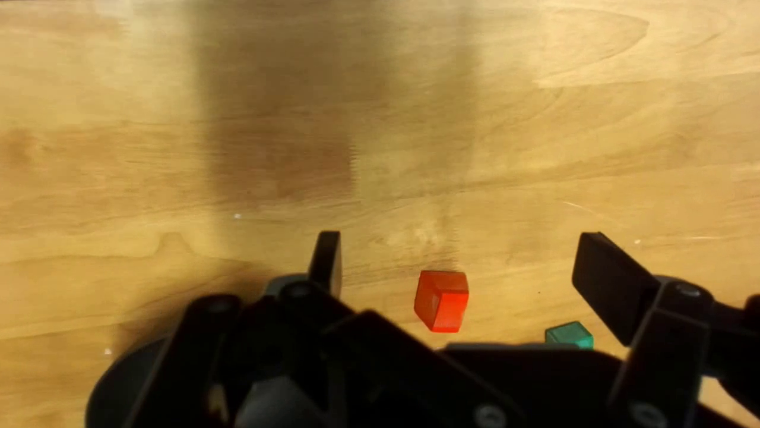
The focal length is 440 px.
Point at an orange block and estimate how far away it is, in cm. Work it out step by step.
Position in the image: (442, 286)
Edges: (439, 332), (442, 272)
Size in the image = √((442 − 439)² + (332 − 272)²) = 60 px
Actual size ≈ 4.8 cm
Distance from the camera = focal length × actual size ÷ size in the image = 440 × 4.8 ÷ 60 = 35.2 cm
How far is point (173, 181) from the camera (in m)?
0.30
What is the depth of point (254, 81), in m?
0.29
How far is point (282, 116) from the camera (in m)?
0.30
